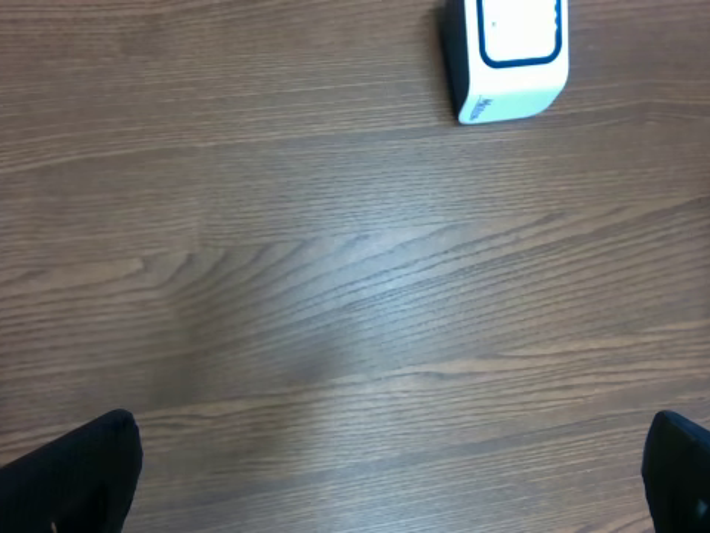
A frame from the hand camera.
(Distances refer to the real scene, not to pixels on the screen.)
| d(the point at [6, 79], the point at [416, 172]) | 34.5 centimetres. |
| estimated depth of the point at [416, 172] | 42.9 centimetres. |
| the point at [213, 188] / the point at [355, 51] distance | 17.7 centimetres. |
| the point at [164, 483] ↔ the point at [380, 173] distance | 30.9 centimetres. |
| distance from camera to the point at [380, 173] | 42.6 centimetres. |
